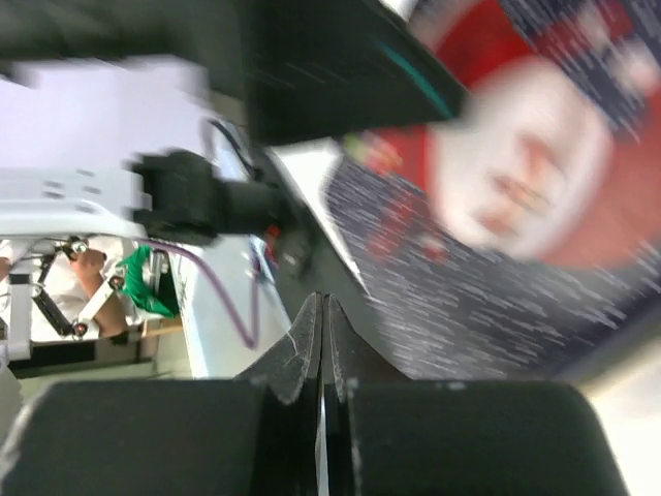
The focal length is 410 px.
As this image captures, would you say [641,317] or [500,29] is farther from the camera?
[500,29]

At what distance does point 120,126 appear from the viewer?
644 mm

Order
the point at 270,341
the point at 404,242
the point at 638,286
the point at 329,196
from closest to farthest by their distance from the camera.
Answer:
1. the point at 638,286
2. the point at 404,242
3. the point at 329,196
4. the point at 270,341

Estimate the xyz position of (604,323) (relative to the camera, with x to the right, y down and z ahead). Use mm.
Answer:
(75, 20, 109)

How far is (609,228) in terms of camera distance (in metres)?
0.108

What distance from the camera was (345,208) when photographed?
226 millimetres

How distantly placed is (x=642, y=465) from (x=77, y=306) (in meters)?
1.653

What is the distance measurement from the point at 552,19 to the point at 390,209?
0.305 feet

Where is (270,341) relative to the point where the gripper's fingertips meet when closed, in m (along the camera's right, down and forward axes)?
(-0.069, 0.091, 0.341)

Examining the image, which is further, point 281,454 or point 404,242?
point 404,242

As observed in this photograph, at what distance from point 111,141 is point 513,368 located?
700 millimetres

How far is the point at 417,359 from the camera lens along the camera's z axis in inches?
6.75

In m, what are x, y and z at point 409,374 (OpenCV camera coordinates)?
(0.035, 0.055, 0.175)

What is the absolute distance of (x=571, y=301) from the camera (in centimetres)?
11.6

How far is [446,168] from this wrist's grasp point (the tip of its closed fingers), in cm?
7.2

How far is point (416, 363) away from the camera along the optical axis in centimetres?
17.2

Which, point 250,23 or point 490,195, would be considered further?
point 490,195

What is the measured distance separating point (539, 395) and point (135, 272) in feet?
4.672

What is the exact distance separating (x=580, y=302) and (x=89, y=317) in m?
1.612

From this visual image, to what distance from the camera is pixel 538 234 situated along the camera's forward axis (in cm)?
12.5

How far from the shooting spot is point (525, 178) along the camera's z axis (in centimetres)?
13.1

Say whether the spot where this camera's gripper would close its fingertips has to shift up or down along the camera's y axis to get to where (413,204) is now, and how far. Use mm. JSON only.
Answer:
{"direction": "up", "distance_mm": 40}

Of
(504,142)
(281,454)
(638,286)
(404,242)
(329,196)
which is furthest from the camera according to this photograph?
(329,196)

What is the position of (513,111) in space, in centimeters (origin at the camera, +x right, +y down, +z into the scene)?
(6.2, -4.6, 13.5)

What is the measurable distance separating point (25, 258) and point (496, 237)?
0.786 m

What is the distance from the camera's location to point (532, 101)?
0.426 ft

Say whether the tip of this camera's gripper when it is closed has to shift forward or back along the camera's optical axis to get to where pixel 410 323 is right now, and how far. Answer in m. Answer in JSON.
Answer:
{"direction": "forward", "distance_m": 0.027}
